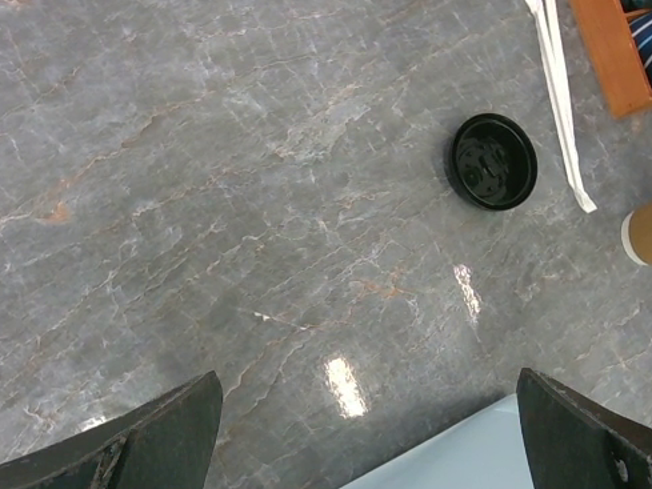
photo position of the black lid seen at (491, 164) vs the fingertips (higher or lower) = higher
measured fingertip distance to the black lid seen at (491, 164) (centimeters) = 39.7
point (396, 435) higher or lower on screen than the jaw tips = lower
